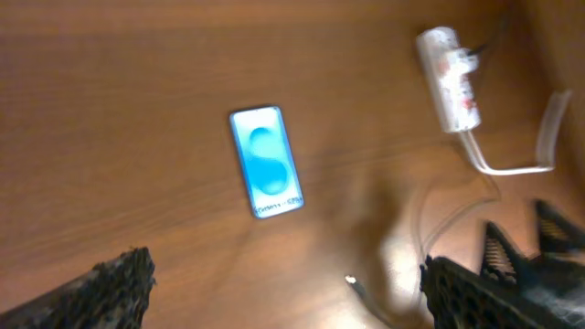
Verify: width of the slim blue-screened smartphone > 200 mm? no
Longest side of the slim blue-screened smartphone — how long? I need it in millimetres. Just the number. 164
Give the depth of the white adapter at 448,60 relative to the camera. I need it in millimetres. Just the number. 572
